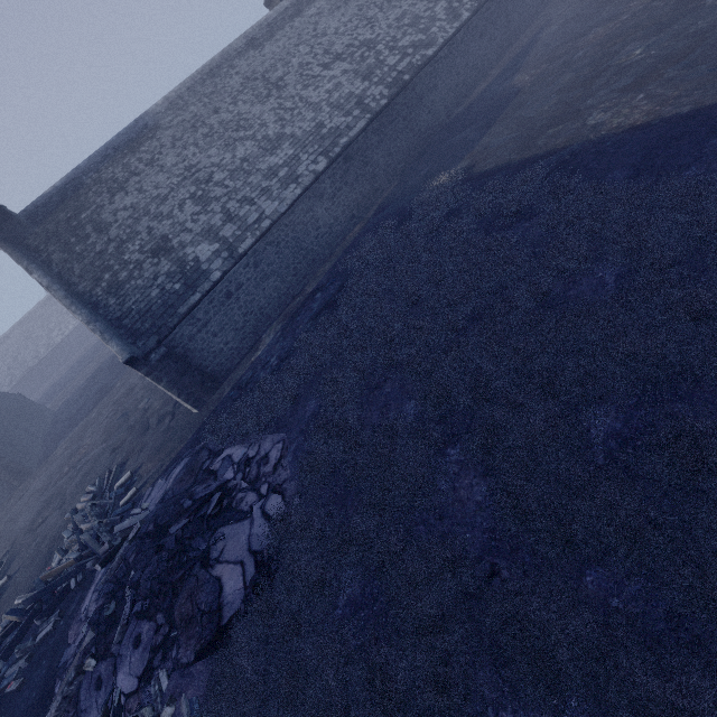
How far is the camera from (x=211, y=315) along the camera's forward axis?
14258mm

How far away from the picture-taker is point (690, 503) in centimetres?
402

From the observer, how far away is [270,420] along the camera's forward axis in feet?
34.5

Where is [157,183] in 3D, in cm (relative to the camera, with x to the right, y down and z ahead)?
(-874, -762, 1559)

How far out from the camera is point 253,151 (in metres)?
16.1

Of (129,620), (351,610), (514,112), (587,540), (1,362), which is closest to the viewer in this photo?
(587,540)

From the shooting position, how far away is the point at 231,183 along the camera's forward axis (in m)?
15.5

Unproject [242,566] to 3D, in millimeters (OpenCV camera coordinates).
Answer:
(-2369, 4246, 7324)

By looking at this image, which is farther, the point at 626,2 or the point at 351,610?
the point at 626,2

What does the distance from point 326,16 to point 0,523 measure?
34.3m

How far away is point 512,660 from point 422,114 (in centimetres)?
2160

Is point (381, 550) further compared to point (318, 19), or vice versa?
point (318, 19)

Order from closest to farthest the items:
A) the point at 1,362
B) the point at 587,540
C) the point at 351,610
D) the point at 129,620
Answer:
the point at 587,540
the point at 351,610
the point at 129,620
the point at 1,362

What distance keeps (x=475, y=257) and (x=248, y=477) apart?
8221 millimetres

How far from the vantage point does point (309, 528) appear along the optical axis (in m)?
6.87

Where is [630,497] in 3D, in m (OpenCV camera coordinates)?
(3.38, 1.73, 4.46)

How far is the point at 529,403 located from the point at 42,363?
77.0m

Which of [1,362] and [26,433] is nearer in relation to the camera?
[26,433]

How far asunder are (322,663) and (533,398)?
4988 mm

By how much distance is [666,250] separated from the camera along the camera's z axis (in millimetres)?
6176

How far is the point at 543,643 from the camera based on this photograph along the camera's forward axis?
400cm

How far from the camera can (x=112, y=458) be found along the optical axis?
16.8 metres

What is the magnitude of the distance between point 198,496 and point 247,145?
14948 millimetres
